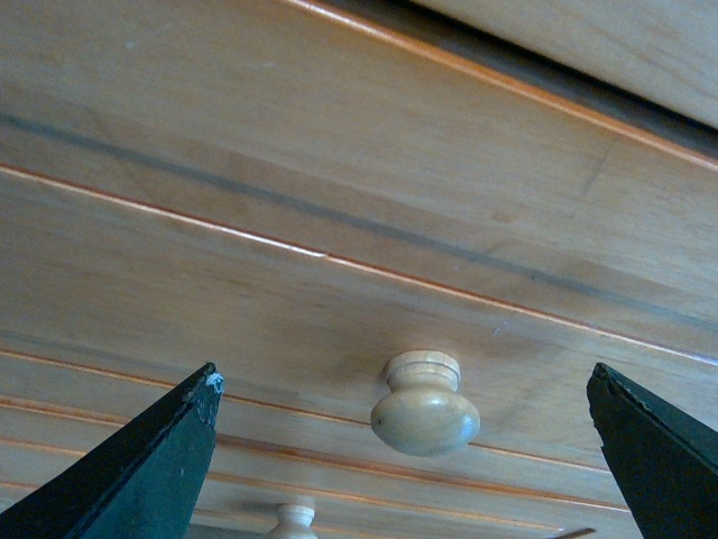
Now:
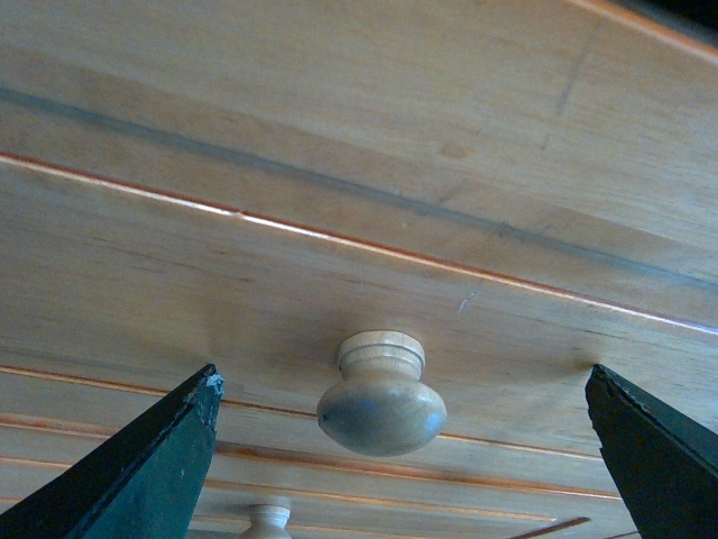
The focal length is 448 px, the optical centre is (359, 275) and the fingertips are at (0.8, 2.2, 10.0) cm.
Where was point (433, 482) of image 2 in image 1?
[451, 487]
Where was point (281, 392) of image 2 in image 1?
[329, 400]
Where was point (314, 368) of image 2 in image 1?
[363, 380]
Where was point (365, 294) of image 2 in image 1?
[416, 320]
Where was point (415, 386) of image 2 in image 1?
[456, 398]
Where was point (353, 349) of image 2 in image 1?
[401, 365]
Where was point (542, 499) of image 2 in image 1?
[551, 508]
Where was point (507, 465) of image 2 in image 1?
[521, 474]
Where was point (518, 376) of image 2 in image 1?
[538, 393]
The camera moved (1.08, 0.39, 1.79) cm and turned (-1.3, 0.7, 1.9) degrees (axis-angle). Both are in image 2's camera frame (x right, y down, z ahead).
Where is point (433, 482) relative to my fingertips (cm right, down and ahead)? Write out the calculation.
Match in image 1: (451, 487)
Lens distortion: small
Corrected for the turn = (451, 487) rotated by (1.3, -0.7, -1.9) degrees = (451, 471)
Disparity in x = 451 - 433 = 18 px
Pixels from centre = 451 - 359 = 92 px
Depth = (focal length · move right - pixels from centre · move ahead) / disparity = (448 · 1.08 - 92 · 1.79) / 18 = (483.84 - 164.68) / 18 = 319.16 / 18 = 17.7 cm
Right of the camera = (x - centre x) · depth / focal length = (433 - 359) · 17.7 / 448 = 2.9 cm
Down from the camera = (y - centre y) · depth / focal length = (482 - 275) · 17.7 / 448 = 8.2 cm
From the fingertips = (right, down, depth) - fingertips = (2.9, 8.2, 17.7) - (0.8, 2.2, 10.0) = (2.1, 6.0, 7.7) cm
Between the fingers? no
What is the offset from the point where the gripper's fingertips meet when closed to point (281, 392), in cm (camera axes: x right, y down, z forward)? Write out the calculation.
Match in image 1: (329, 400)
Lens distortion: small
Corrected for the turn = (329, 400) rotated by (1.3, -0.7, -1.9) degrees = (328, 390)
Disparity in x = 328 - 281 = 47 px
Pixels from centre = 328 - 359 = -31 px
Depth = (focal length · move right - pixels from centre · move ahead) / disparity = (448 · 1.08 - (-31) · 1.79) / 47 = (483.84 - (-55.49)) / 47 = 539.33 / 47 = 11.5 cm
Right of the camera = (x - centre x) · depth / focal length = (281 - 359) · 11.5 / 448 = -2.0 cm
Down from the camera = (y - centre y) · depth / focal length = (392 - 275) · 11.5 / 448 = 3.0 cm
From the fingertips = (right, down, depth) - fingertips = (-2.0, 3.0, 11.5) - (0.8, 2.2, 10.0) = (-2.8, 0.8, 1.5) cm
Between the fingers? maybe
